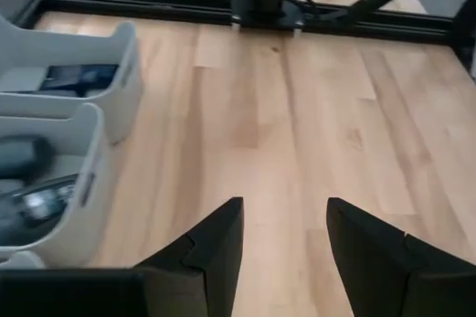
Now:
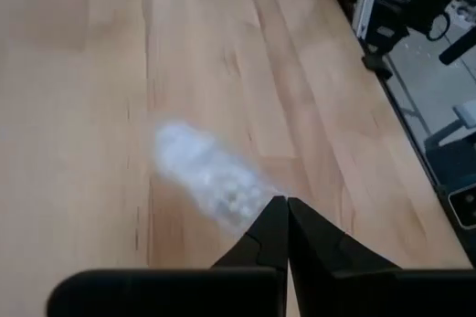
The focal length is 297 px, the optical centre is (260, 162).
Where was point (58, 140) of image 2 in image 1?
[251, 210]
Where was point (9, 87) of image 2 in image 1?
[224, 178]
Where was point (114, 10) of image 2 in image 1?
[271, 112]
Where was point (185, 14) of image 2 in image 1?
[317, 103]
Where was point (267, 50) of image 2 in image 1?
[384, 119]
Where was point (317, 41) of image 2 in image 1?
[432, 99]
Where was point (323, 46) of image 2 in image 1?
[439, 102]
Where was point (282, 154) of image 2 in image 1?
[403, 212]
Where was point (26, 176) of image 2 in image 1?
hidden
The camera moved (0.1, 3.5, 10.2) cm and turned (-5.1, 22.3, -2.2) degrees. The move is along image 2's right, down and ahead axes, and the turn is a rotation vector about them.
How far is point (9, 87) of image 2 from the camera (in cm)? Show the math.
Same point in image 1: (224, 178)
Lens distortion: small
Corrected for the turn = (224, 178) rotated by (5.1, -22.3, 2.2) degrees = (94, 148)
Disparity in x = 94 - 9 = 85 px
Pixels from centre = 94 - 260 = -166 px
Depth = (focal length * move right - pixels from centre * move ahead) / disparity = (297 * 0.1 - (-166) * 10.2) / 85 = (29.7 - (-1693.2)) / 85 = 1722.9 / 85 = 20.3 cm
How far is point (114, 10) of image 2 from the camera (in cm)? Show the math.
Same point in image 1: (271, 112)
Lens distortion: small
Corrected for the turn = (271, 112) rotated by (5.1, -22.3, 2.2) degrees = (153, 78)
Disparity in y = 78 - 10 = 68 px
Pixels from centre = 78 - 162 = -84 px
Depth = (focal length * move down - pixels from centre * move ahead) / disparity = (297 * 3.5 - (-84) * 10.2) / 68 = (1039.5 - (-856.8)) / 68 = 1896.3 / 68 = 27.9 cm
